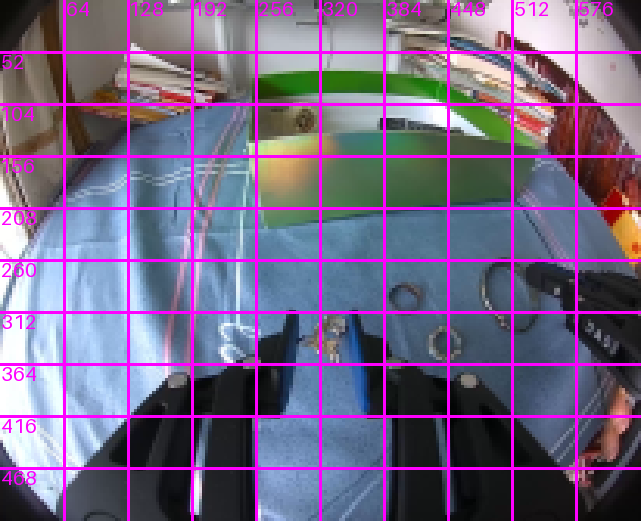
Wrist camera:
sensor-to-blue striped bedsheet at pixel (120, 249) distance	16.9 centimeters
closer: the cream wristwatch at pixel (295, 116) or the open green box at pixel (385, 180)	The open green box
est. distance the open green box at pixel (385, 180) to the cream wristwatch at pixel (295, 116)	14.4 centimeters
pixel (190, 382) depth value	6.5 centimeters
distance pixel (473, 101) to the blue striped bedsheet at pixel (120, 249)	43.2 centimeters
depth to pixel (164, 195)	21.3 centimeters
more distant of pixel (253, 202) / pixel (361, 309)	Pixel (253, 202)
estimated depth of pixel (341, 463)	9.0 centimeters
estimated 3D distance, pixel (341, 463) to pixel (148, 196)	28.2 centimeters
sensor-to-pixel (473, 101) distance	22.9 centimeters
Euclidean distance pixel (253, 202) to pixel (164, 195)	10.7 centimeters
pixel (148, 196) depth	21.0 centimeters
